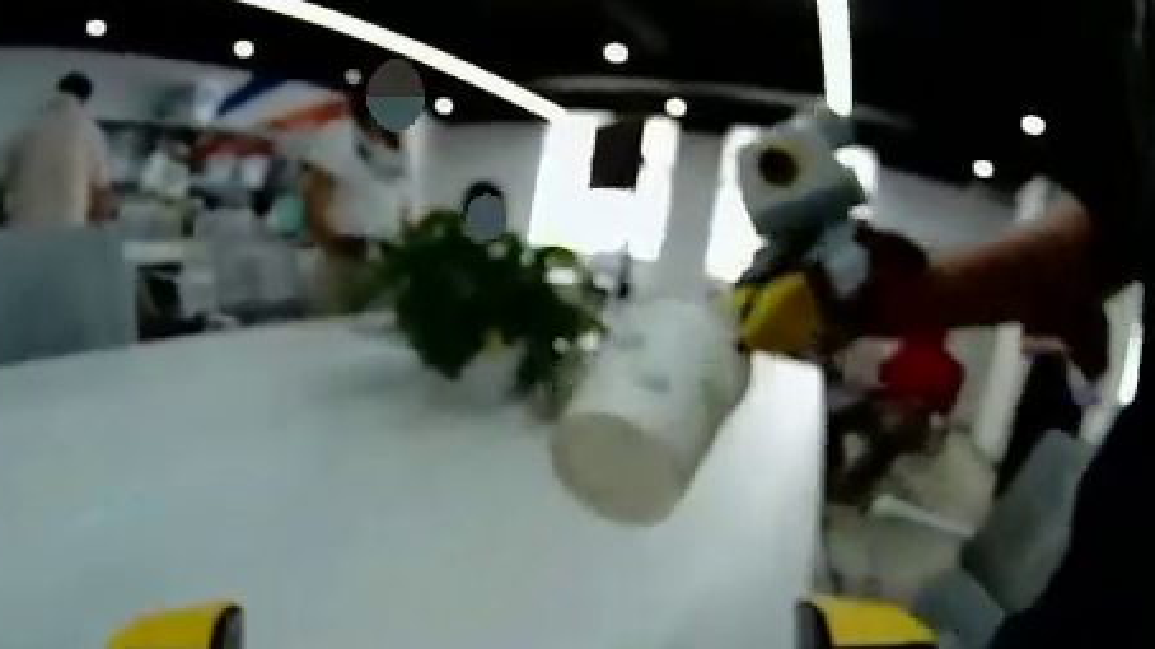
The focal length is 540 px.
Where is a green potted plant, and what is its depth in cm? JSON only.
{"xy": [464, 293], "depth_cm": 77.4}
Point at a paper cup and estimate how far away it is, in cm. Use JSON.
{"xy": [650, 403], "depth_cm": 18.5}
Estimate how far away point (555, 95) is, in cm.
544.3
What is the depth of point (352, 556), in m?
0.45
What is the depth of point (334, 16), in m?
3.18
